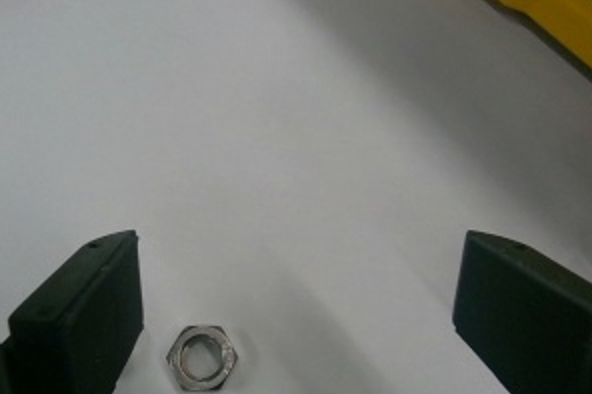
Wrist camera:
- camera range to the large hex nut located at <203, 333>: 0.14 m
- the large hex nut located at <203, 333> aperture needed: 0.02 m
